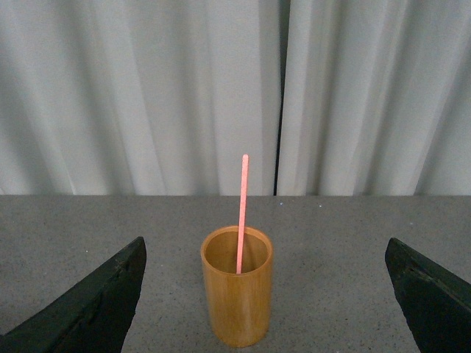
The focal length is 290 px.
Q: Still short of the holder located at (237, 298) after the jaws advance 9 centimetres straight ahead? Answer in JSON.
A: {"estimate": true}
